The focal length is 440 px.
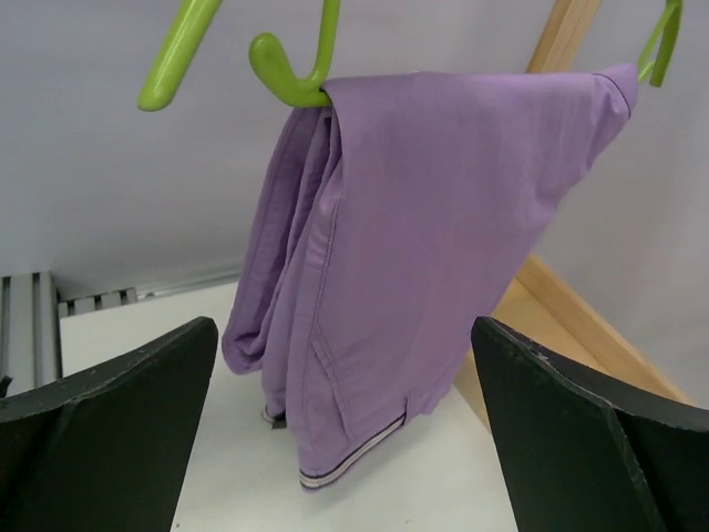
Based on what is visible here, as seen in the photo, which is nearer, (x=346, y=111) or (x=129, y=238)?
(x=346, y=111)

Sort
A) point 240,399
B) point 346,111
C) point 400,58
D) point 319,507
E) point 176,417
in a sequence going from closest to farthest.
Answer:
point 176,417
point 346,111
point 319,507
point 240,399
point 400,58

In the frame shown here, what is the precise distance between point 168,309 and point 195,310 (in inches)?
1.25

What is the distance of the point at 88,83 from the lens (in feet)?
1.399

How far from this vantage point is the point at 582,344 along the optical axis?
0.617 m

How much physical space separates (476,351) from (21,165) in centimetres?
51.4

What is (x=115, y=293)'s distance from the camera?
1.845ft

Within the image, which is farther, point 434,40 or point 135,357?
point 434,40

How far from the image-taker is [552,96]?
25.5 cm

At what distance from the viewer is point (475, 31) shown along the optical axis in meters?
0.584

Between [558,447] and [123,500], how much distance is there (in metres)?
0.092

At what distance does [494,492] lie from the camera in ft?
1.474

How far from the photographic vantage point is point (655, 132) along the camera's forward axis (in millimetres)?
572

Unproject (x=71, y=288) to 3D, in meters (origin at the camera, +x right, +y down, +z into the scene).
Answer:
(-0.375, 0.025, 0.569)

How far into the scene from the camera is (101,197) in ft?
1.684

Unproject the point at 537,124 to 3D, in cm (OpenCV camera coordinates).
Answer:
(10.9, -8.7, 25.7)

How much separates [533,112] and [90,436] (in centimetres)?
25.9
